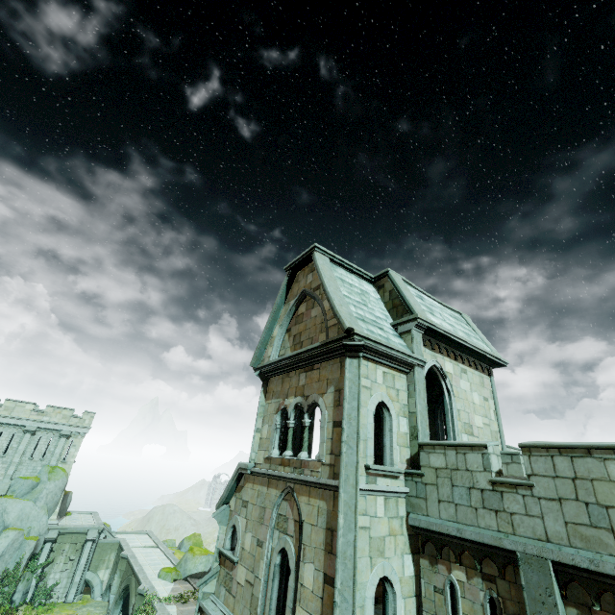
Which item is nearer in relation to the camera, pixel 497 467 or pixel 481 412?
pixel 497 467

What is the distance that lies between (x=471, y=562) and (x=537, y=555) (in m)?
1.71

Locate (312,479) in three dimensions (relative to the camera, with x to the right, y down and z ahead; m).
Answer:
(0.16, 5.10, 9.09)

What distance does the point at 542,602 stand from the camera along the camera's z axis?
6.09 metres

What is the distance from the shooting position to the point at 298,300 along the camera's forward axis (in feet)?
44.4

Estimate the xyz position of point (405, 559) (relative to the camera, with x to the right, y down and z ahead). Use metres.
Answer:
(2.71, 6.95, 8.47)

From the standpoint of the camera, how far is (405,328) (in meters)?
11.8

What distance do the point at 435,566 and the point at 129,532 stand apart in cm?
4303

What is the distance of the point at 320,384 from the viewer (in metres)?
10.6

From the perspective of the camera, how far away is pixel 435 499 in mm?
8445

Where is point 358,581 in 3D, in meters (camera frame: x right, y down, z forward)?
(1.25, 6.65, 7.45)

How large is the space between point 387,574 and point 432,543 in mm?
1436

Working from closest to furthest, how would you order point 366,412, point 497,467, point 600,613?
point 600,613
point 497,467
point 366,412

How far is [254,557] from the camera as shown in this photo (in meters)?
10.3

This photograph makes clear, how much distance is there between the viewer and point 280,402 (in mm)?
12367

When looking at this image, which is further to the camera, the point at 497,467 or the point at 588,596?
the point at 497,467

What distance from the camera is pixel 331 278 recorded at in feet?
38.9

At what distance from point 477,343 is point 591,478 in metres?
8.37

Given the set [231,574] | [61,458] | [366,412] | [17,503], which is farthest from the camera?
[61,458]

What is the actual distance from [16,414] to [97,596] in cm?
2029

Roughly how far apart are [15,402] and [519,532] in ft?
144

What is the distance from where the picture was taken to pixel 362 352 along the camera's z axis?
9.81 m

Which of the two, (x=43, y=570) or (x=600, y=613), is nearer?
(x=600, y=613)
